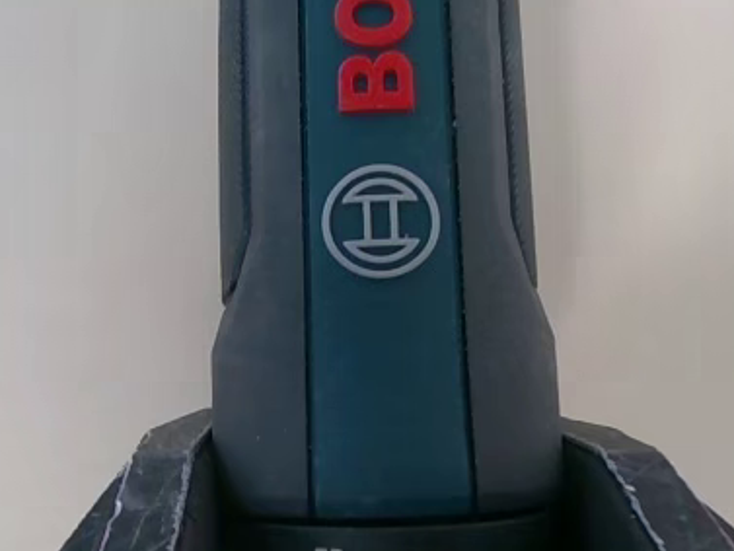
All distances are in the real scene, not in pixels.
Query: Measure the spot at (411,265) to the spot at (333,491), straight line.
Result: roughly 2.3 centimetres
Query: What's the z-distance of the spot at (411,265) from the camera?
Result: roughly 7.6 centimetres
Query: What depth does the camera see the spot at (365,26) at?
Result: roughly 8.1 centimetres
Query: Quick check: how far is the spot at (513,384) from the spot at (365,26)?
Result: roughly 3.9 centimetres
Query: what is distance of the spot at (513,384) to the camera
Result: roughly 7.5 centimetres
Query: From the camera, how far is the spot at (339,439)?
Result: roughly 7.2 centimetres
